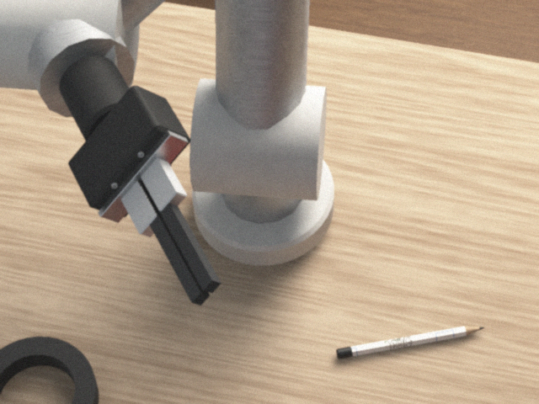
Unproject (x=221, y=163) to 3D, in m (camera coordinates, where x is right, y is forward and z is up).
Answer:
(-0.044, 1.270, 0.035)

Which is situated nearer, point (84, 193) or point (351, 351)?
point (84, 193)

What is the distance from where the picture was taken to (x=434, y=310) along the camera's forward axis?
1.346 meters

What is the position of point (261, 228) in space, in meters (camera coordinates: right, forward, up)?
(-0.008, 1.361, -0.026)

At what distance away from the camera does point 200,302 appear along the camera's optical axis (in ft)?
3.276

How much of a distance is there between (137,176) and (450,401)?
41.1 cm

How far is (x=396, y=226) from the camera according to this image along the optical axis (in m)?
1.399

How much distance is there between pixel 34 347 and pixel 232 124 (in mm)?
285

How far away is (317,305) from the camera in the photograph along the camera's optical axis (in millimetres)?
1352

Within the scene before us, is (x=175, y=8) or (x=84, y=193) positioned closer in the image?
(x=84, y=193)

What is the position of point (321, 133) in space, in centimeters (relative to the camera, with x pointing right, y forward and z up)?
(4.8, 128.5, 6.4)

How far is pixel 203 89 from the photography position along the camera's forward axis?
1.283 meters

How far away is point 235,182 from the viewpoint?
128.3 cm

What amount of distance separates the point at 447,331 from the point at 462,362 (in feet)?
0.108

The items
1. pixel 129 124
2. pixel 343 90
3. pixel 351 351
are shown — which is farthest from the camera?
pixel 343 90

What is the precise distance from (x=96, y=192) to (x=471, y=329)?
43.3 cm

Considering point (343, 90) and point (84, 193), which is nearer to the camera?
point (84, 193)

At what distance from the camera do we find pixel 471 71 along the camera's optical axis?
1.504 m

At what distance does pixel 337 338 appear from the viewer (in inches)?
52.43

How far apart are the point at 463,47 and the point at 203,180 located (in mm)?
1302

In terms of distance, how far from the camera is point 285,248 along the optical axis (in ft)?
4.441

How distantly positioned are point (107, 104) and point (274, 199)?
0.924 ft

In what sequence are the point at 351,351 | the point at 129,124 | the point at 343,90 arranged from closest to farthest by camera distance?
the point at 129,124 < the point at 351,351 < the point at 343,90
